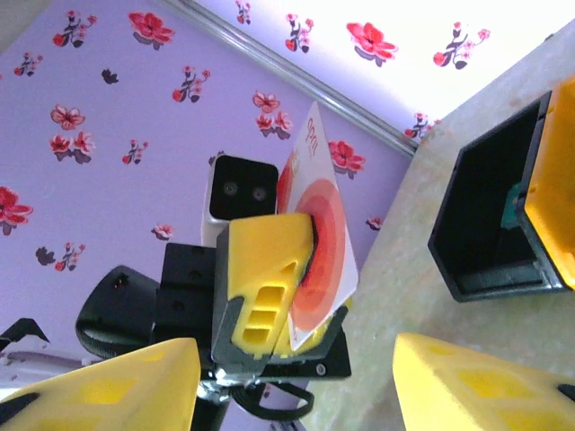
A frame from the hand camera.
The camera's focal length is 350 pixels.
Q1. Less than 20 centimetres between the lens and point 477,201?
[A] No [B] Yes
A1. A

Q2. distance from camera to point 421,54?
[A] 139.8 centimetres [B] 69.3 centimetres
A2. B

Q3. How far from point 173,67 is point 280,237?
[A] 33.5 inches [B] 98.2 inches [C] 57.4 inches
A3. A

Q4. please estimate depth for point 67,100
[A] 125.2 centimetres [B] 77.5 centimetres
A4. B

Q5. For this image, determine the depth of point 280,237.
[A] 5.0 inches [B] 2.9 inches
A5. A

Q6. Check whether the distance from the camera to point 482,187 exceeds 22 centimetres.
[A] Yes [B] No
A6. A

